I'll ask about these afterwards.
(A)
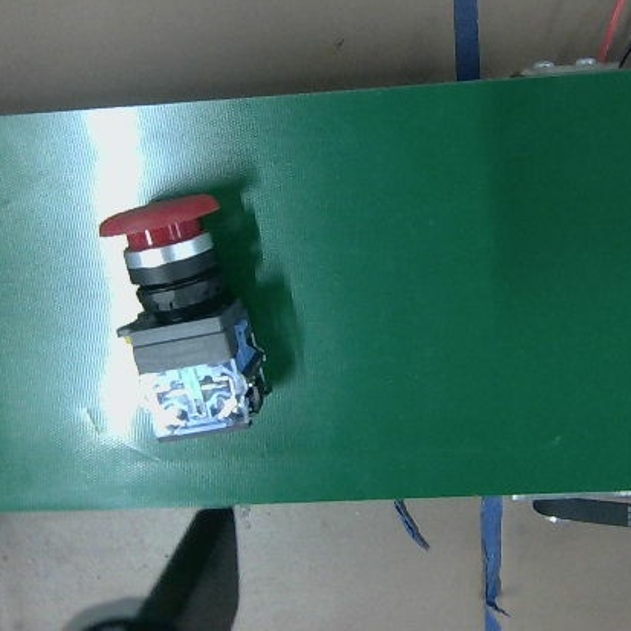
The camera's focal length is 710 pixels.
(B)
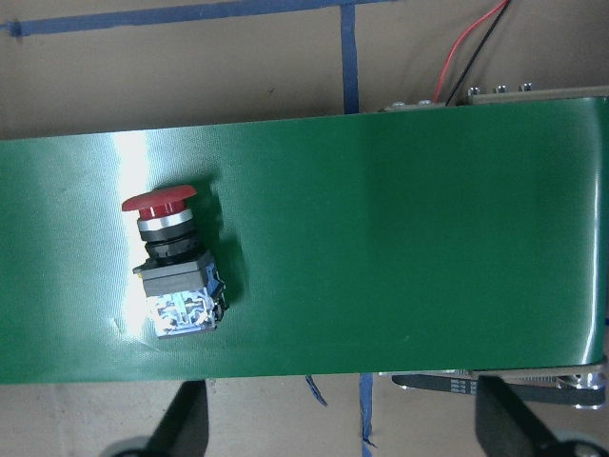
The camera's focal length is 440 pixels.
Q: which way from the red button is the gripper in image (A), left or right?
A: right
